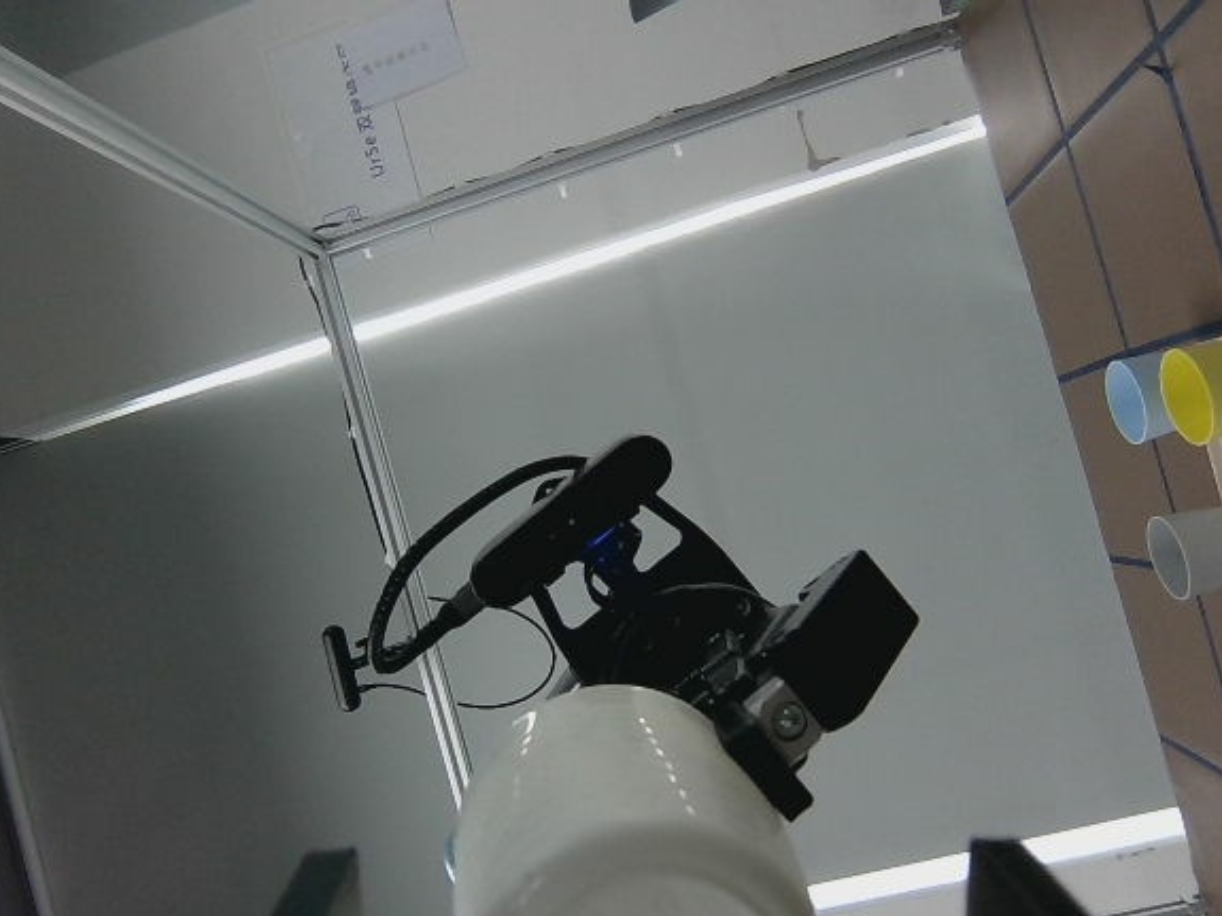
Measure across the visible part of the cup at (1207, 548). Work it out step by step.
Actual size ~ 6.7 cm
Edge pixels: (1201, 511), (1214, 588)
Apparent size = sqrt((1214 - 1201)**2 + (588 - 511)**2) = 78 px
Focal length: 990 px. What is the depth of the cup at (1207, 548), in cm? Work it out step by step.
Depth = focal length * actual size / apparent size = 990 * 6.7 / 78 = 85.0 cm
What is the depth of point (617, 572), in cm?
37.0
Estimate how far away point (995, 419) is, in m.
2.397
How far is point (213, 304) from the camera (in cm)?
272.9
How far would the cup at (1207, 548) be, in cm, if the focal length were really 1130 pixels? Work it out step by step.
Depth = focal length * actual size / apparent size = 1130 * 6.7 / 78 = 97.1 cm
